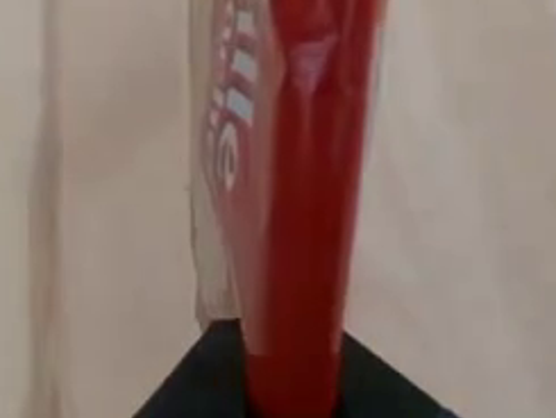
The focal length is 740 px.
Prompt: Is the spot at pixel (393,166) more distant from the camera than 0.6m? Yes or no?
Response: No.

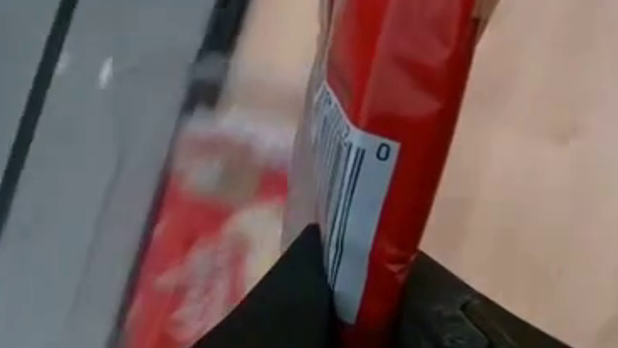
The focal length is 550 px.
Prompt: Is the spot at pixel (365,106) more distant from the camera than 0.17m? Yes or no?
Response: No.

